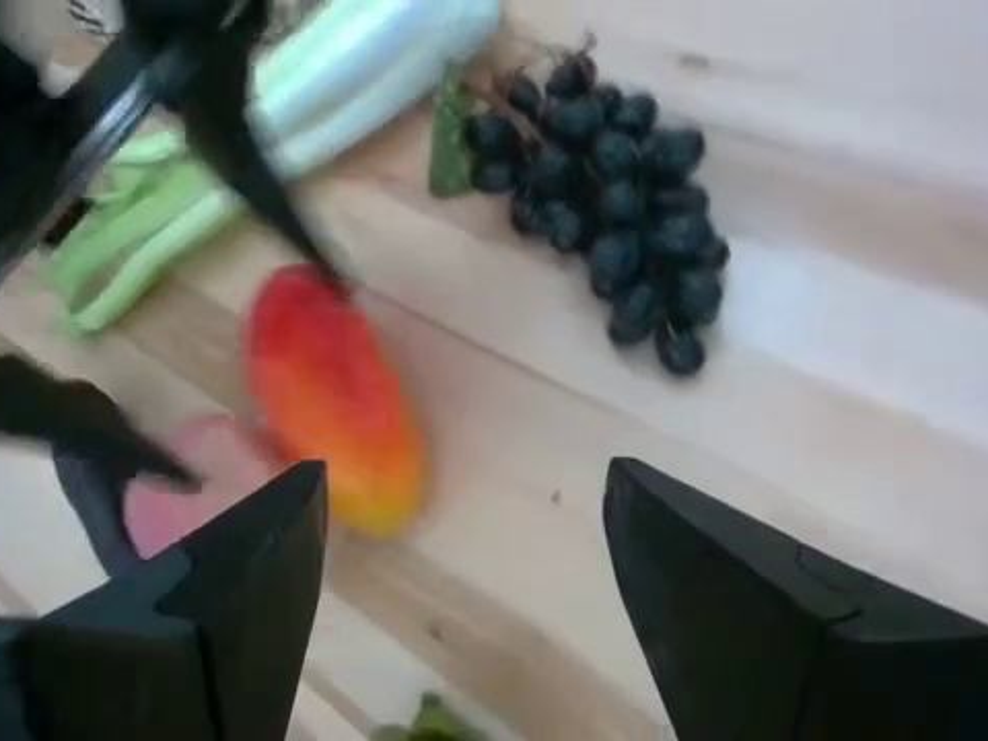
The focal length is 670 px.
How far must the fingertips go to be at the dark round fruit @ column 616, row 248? ~15.0 centimetres.
